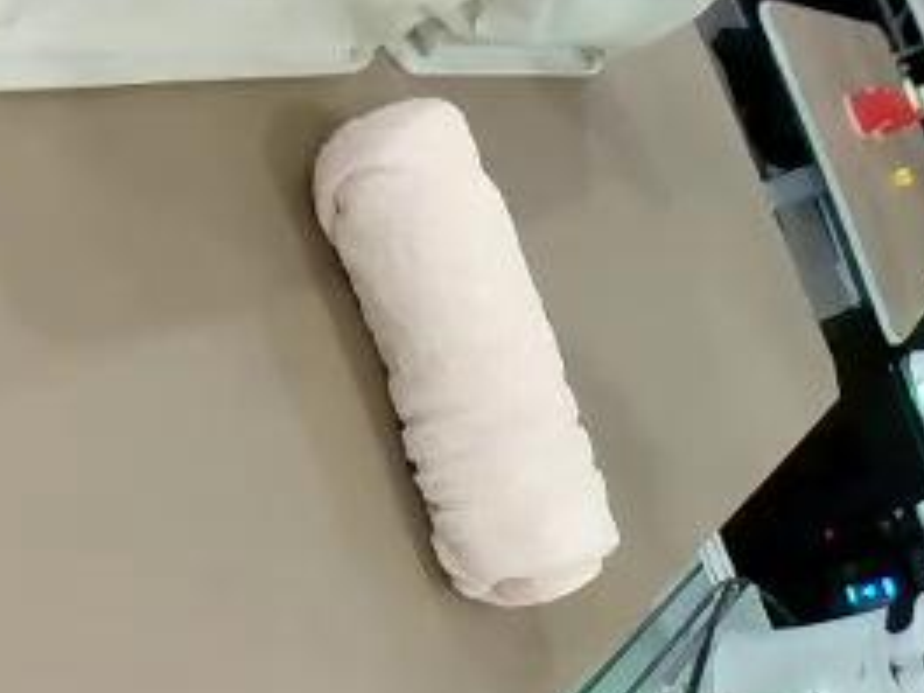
longest extent of the cream towel at (411,211): 21 centimetres
the cream towel at (411,211) depth (from camera): 51 centimetres
the cream towel at (411,211) width: 7 centimetres
